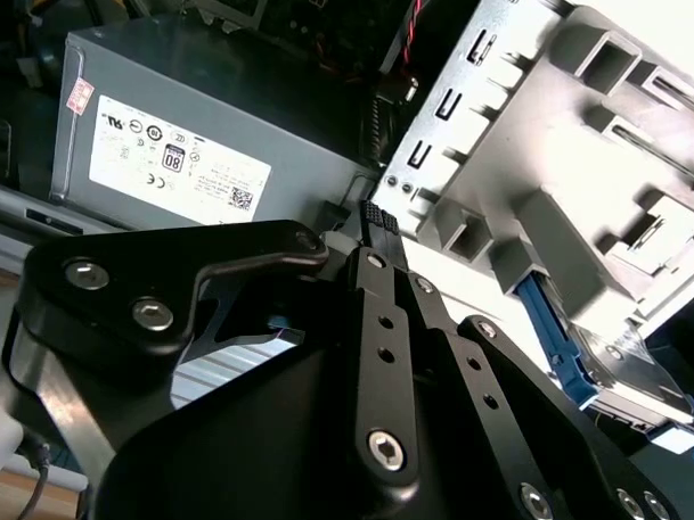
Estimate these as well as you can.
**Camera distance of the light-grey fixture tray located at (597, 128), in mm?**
320mm.

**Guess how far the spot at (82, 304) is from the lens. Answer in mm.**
67mm.

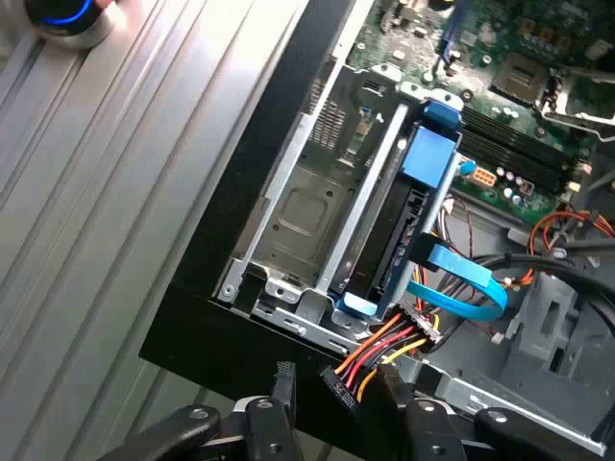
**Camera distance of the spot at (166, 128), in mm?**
323mm.

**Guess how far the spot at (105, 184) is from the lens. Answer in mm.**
319mm.

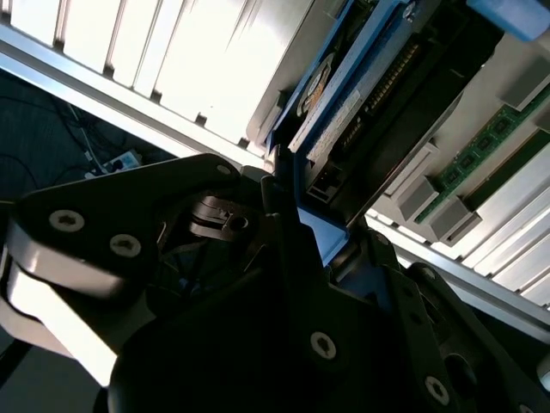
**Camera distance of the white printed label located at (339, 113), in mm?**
130mm.

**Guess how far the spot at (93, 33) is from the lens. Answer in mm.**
250mm.

